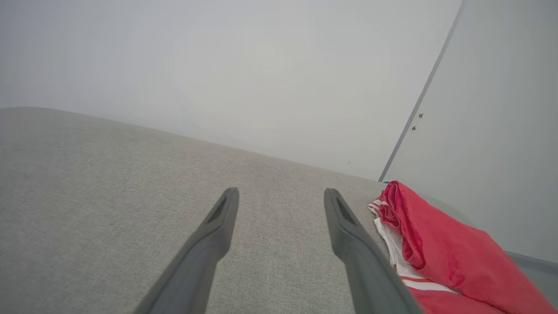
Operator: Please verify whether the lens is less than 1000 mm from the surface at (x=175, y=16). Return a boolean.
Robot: True
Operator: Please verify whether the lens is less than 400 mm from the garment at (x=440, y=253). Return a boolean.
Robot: True
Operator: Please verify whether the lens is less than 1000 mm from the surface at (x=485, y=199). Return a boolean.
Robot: True
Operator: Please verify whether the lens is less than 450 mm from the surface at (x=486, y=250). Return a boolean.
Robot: True
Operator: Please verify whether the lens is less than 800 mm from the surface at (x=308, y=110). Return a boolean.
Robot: True
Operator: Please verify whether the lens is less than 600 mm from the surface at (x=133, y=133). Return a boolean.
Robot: True
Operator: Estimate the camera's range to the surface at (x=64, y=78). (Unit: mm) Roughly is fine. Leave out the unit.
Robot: 661
